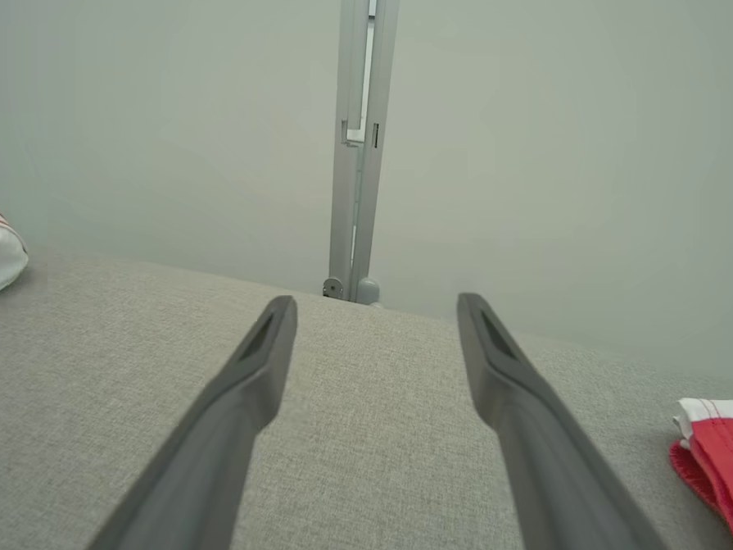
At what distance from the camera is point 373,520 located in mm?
191

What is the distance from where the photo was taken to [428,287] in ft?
2.104

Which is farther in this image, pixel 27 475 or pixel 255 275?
pixel 255 275

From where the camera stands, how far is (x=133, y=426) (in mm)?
220

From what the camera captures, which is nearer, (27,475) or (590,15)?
(27,475)

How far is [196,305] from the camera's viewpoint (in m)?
0.339

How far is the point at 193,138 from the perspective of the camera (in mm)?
622

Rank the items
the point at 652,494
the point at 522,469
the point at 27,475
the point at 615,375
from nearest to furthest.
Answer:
the point at 522,469 < the point at 27,475 < the point at 652,494 < the point at 615,375

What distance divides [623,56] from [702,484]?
478mm

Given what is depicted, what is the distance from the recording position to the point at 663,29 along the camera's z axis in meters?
0.463

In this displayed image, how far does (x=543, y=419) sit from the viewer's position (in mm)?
73

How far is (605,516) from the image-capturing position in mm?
56

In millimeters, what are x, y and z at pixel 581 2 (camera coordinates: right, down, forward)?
(256, -324, 471)

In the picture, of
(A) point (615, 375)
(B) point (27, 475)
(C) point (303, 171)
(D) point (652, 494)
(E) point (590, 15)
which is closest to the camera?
(B) point (27, 475)

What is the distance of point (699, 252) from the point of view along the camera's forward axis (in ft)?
1.792

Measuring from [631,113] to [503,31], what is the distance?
191mm

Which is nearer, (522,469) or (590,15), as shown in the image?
(522,469)

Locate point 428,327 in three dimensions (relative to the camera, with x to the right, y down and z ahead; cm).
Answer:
(5.5, 4.6, 35.6)

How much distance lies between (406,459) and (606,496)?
18.0 cm

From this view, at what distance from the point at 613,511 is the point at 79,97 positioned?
81.9cm

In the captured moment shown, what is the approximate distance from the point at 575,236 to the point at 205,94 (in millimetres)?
575

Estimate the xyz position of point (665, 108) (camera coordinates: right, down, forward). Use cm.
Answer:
(37.1, -20.6, 49.2)

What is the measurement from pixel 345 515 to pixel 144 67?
669mm
